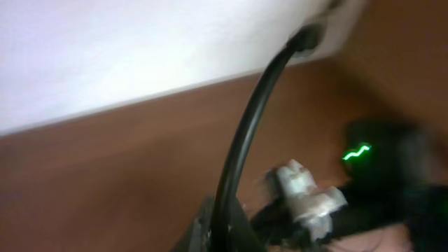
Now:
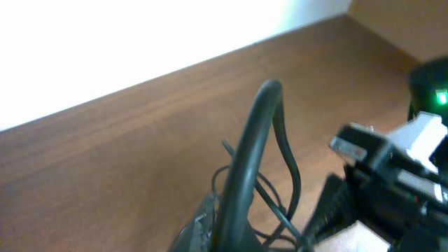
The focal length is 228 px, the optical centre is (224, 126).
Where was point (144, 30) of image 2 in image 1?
[136, 56]
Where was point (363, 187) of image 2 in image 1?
moved
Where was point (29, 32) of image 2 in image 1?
[15, 48]
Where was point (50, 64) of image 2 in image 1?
[34, 80]
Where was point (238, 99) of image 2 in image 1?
[224, 130]
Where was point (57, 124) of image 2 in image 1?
[32, 141]
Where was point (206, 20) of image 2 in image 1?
[199, 51]
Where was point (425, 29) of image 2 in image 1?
[406, 79]
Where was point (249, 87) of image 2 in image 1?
[236, 120]
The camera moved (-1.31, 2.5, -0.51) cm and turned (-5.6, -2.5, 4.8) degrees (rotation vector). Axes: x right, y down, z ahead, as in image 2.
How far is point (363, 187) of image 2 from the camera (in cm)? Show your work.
Match in image 1: it moved, so can't triangulate
Depth by eye ≈ 20.5 cm
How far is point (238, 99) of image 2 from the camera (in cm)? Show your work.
Match in image 1: (224, 130)
Lens distortion: small
Without the rotation = (224, 130) rotated by (5.6, 2.5, -4.8) degrees = (233, 107)
Parallax in y = 107 − 99 = 8 px, too small to triangulate
Depth by eye ≈ 62.3 cm
